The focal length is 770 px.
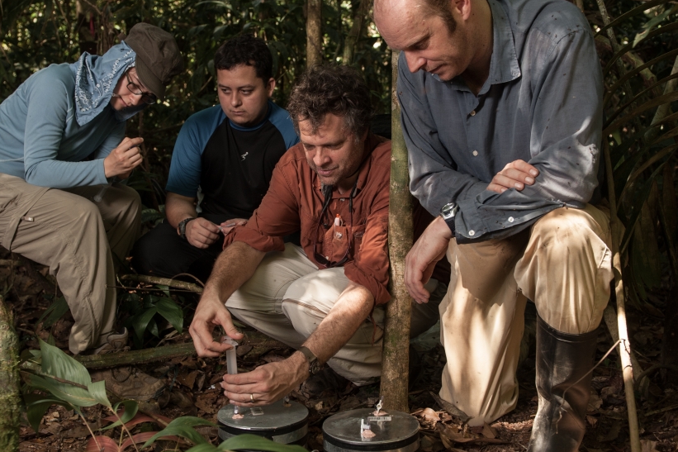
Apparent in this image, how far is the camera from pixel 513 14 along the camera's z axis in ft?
8.18

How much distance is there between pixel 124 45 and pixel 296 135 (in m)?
0.94

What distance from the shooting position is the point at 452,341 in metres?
2.88

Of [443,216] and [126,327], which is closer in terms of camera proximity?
[443,216]

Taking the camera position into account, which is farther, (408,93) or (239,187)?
(239,187)

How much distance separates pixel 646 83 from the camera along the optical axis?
8.85ft

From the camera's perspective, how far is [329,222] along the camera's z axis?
3.21 metres

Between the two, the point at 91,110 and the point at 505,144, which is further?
the point at 91,110

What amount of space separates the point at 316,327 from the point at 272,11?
2.83 metres

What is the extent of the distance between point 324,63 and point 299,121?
46cm

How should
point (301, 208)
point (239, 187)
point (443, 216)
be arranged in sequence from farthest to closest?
point (239, 187), point (301, 208), point (443, 216)

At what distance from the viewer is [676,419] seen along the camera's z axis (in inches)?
106

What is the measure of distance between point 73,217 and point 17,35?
152 inches

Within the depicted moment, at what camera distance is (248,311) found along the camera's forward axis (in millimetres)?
3403

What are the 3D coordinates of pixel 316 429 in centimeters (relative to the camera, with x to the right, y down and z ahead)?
(-8, 75, 286)

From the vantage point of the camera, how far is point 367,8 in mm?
3991

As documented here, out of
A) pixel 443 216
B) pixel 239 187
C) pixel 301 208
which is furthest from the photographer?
pixel 239 187

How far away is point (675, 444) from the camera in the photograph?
2.54 meters

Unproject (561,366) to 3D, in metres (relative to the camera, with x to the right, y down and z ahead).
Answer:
(0.66, 0.42, 2.32)

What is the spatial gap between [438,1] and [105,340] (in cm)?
221

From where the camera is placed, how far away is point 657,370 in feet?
9.91

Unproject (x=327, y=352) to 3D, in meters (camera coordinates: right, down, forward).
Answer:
(-0.04, 0.43, 2.63)

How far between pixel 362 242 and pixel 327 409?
0.71m
